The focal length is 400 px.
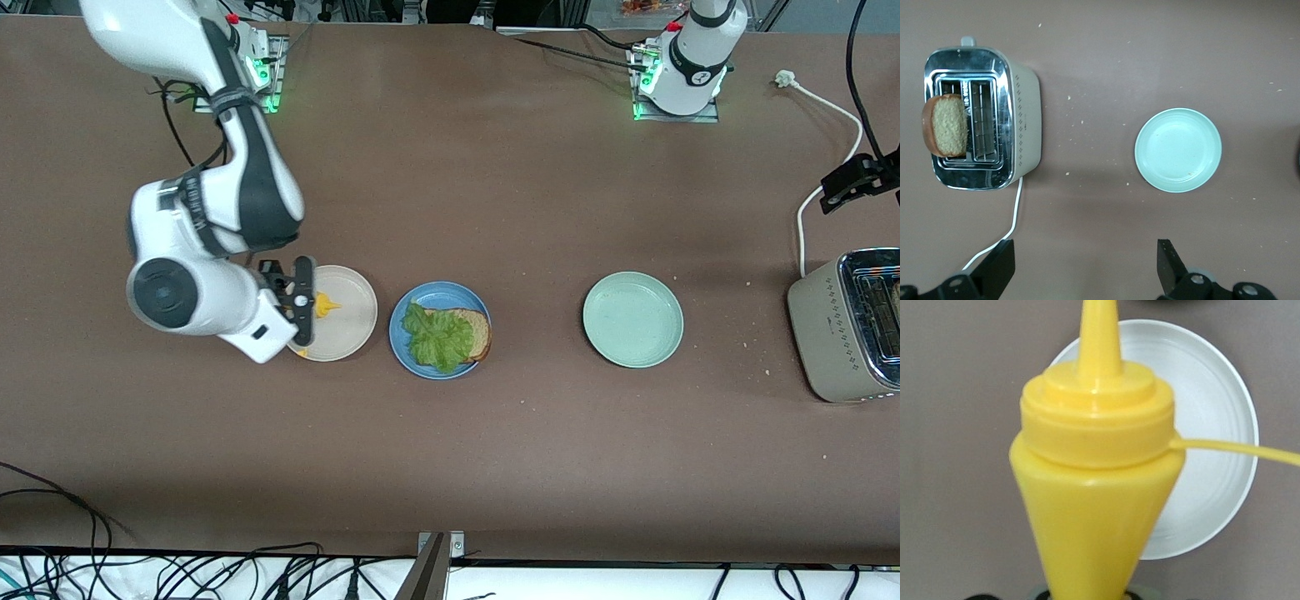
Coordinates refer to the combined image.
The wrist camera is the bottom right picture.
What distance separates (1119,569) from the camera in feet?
0.330

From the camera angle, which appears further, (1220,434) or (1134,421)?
(1220,434)

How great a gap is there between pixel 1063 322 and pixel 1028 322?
38 millimetres

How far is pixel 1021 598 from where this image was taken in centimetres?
42.1

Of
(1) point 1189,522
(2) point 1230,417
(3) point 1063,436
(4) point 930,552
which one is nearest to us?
(3) point 1063,436

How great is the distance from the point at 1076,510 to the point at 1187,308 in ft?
0.922

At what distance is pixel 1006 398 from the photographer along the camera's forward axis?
1.306 ft

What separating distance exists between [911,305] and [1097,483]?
0.426 metres

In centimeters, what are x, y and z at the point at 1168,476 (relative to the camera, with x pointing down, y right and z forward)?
(0.6, 1.6, 9.3)

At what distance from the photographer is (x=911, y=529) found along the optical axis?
1.523 ft

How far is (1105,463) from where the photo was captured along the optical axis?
0.084m

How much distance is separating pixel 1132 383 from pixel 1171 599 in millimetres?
316

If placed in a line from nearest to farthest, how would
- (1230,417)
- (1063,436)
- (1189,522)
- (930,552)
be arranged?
(1063,436)
(1230,417)
(1189,522)
(930,552)

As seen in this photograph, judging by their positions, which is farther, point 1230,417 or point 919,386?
point 919,386

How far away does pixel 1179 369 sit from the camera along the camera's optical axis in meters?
0.321

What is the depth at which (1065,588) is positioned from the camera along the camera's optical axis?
4.01 inches

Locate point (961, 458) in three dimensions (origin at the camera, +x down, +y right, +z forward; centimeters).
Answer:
(0.8, -14.4, 42.7)

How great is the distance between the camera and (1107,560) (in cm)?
9.7

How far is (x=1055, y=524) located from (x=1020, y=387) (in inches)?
12.50

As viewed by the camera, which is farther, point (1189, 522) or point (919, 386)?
point (919, 386)

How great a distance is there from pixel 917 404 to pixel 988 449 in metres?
0.100

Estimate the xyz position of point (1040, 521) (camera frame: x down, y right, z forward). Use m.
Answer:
(0.016, -0.013, 0.092)

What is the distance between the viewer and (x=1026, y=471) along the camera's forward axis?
8.6 cm
